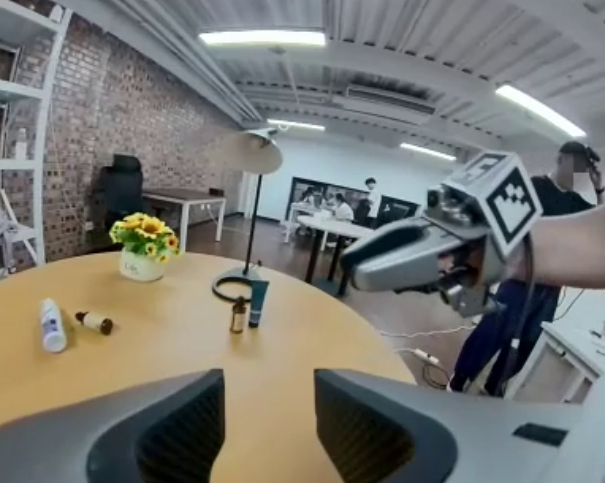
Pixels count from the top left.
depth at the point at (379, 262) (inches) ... 9
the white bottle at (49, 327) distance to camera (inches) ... 10
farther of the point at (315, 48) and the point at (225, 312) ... point at (315, 48)
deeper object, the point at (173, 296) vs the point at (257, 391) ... point at (173, 296)
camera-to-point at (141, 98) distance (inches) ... 87
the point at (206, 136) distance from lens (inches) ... 157
